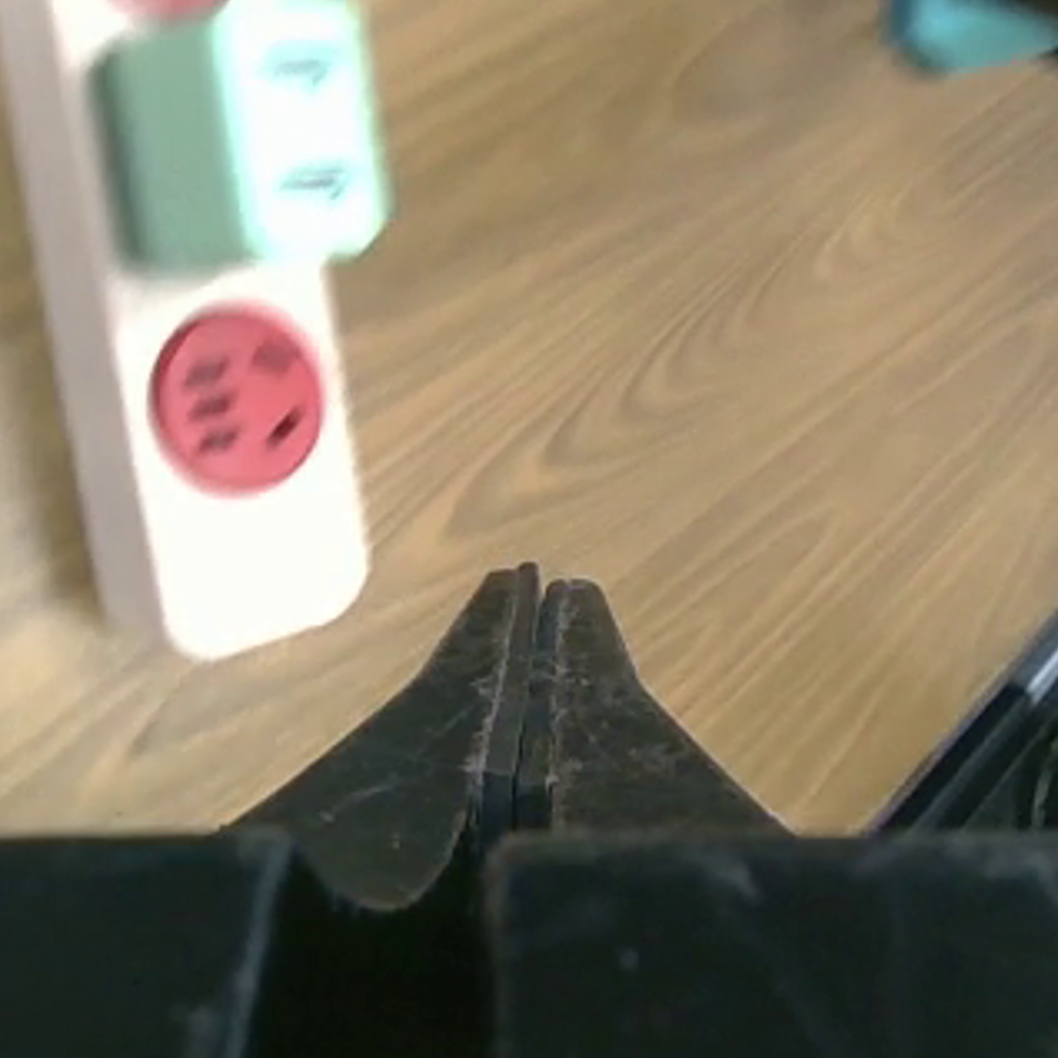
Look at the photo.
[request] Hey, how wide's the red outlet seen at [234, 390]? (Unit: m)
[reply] 0.033
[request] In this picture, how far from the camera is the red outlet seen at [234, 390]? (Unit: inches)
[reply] 9.7
